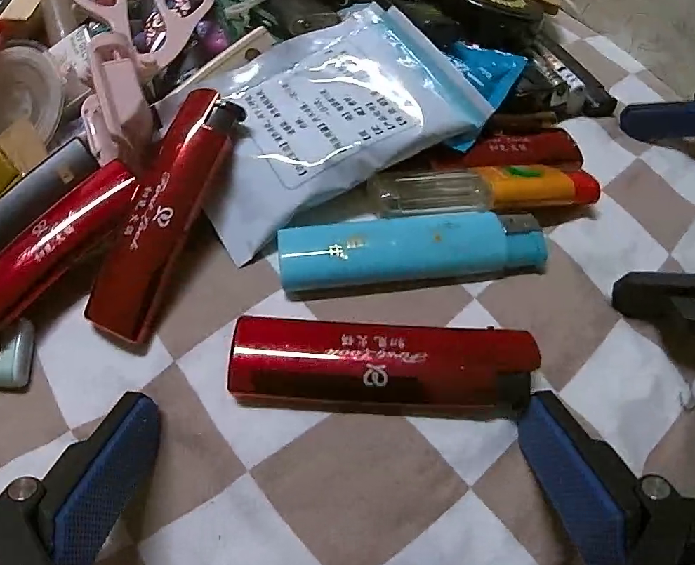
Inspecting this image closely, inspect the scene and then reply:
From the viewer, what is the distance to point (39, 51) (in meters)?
0.123

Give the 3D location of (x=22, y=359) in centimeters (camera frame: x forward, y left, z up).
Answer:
(10.4, 10.0, -2.4)

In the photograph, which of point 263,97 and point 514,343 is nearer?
point 514,343

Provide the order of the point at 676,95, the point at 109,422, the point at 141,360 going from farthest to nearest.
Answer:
1. the point at 676,95
2. the point at 141,360
3. the point at 109,422

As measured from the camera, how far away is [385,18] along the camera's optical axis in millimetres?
142

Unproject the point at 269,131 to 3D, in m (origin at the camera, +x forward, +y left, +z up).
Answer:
(0.130, 0.025, 0.048)

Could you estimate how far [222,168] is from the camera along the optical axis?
12.8 cm

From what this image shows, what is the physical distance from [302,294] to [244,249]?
0.074ft

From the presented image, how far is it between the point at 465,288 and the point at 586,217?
0.060 m

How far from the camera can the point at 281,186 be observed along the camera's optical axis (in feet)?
0.407

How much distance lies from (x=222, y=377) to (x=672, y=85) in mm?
301

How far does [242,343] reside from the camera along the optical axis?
0.338 feet

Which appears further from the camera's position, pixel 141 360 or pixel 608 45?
pixel 608 45

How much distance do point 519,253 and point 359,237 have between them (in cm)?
4.9

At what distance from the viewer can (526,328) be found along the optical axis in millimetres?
119

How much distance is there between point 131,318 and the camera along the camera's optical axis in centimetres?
10.9

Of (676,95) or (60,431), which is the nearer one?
(60,431)

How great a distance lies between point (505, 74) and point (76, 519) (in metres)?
0.194

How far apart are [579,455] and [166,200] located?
12.3 cm

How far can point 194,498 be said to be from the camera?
0.302ft

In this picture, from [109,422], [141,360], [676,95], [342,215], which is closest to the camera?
[109,422]

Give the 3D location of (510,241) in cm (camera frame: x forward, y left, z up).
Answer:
(12.3, -4.9, 1.2)

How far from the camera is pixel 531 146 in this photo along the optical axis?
147mm
